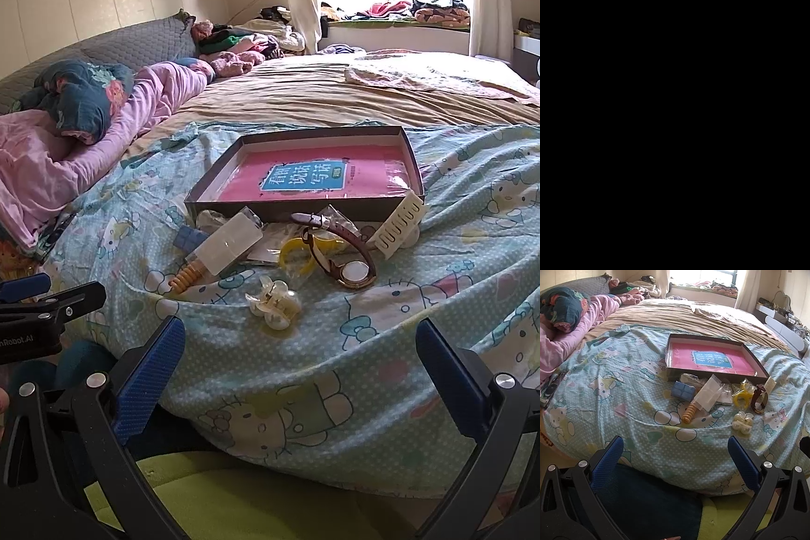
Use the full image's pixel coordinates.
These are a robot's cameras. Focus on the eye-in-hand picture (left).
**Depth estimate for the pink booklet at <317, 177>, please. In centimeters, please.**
41.6 centimeters

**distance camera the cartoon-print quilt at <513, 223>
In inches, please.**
11.0 inches

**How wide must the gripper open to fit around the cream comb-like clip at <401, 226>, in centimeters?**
3.0 centimeters

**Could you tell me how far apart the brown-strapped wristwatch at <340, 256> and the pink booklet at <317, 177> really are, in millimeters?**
162 millimeters

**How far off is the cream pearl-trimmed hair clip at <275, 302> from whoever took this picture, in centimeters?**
23.7 centimeters

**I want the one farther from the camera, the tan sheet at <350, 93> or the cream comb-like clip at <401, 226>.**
the tan sheet

